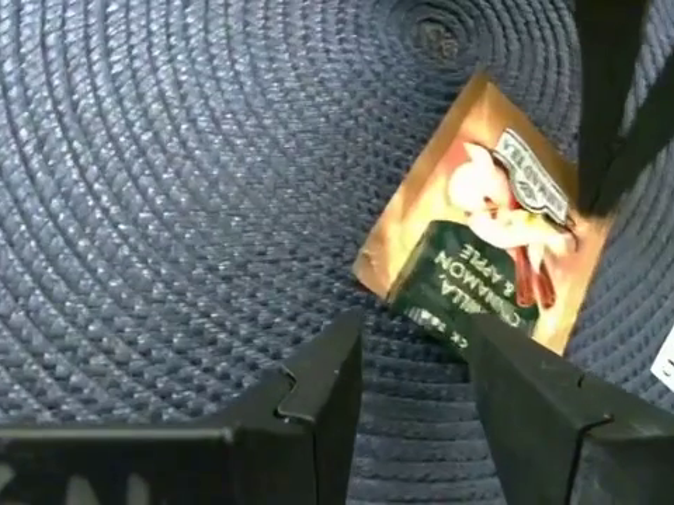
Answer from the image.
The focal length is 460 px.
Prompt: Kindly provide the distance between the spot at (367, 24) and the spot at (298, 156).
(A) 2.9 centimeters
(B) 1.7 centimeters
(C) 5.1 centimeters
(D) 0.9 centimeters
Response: C

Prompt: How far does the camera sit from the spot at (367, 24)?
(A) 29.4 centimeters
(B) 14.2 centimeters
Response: B

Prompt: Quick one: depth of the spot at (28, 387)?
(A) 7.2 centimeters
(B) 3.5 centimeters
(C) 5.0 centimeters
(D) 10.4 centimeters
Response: D

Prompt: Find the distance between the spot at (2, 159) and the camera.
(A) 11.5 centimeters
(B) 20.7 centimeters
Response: A

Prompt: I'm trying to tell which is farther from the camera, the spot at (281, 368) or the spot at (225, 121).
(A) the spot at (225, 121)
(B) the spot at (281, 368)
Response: A

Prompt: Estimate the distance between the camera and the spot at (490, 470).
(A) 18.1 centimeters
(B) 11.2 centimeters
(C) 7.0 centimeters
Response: B

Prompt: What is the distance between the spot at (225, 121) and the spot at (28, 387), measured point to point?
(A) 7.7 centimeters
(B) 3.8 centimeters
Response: A

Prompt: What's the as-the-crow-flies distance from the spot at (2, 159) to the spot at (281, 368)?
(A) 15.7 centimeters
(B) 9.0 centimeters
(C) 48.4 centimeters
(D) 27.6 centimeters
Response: B

